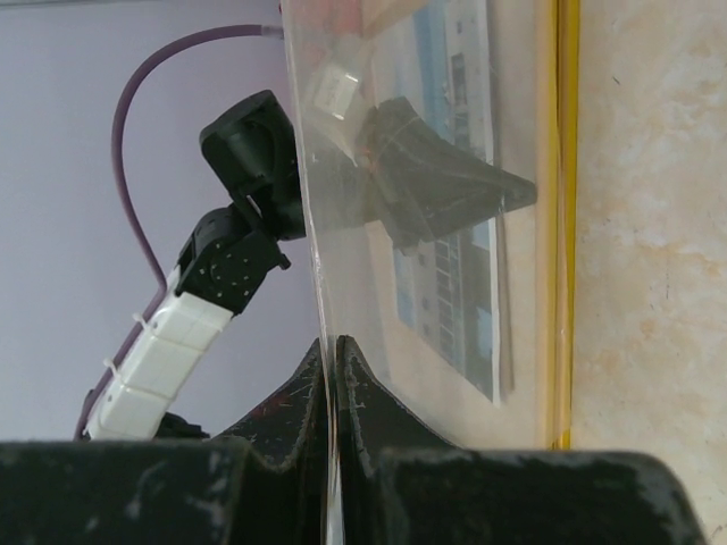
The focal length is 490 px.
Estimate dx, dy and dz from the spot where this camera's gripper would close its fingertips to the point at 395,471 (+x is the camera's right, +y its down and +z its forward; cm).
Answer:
(1.1, -0.8, -11.5)

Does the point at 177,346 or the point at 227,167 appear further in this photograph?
the point at 177,346

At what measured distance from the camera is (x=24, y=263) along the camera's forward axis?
0.76 metres

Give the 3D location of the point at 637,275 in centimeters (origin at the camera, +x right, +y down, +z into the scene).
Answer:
(16.9, 0.2, 30.7)

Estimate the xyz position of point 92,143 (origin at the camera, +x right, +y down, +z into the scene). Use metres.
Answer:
(-0.437, -0.208, 0.775)

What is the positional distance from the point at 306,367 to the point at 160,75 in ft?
2.74

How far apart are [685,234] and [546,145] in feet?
0.39

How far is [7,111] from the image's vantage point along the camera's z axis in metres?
0.74

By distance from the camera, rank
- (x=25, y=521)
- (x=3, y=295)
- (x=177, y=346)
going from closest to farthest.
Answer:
(x=25, y=521) → (x=177, y=346) → (x=3, y=295)

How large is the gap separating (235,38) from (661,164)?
2.476 ft

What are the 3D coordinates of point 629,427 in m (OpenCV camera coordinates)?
(0.182, 0.106, 0.338)

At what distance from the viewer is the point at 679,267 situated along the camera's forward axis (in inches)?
10.94

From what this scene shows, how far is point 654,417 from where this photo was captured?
0.32m

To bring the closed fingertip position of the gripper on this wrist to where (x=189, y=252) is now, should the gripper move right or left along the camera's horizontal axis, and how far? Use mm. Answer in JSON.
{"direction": "left", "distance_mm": 135}

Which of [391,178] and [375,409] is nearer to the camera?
[375,409]

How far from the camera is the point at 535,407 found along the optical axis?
0.45 meters

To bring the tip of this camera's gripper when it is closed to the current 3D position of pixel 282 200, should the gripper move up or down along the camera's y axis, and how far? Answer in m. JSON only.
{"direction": "up", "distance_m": 0.077}

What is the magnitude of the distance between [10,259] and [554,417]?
80.7 cm

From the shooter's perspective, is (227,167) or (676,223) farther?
(227,167)

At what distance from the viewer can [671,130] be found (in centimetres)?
26.6

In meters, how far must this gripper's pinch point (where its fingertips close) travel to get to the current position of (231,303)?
0.27

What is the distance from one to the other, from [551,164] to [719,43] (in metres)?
0.13

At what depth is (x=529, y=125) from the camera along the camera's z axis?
14.63 inches

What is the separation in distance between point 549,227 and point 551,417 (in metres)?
0.17

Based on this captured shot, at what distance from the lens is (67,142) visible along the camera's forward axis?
0.76 meters

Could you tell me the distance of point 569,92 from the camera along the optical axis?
32.7cm

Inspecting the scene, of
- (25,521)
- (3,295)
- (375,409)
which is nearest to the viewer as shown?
(25,521)
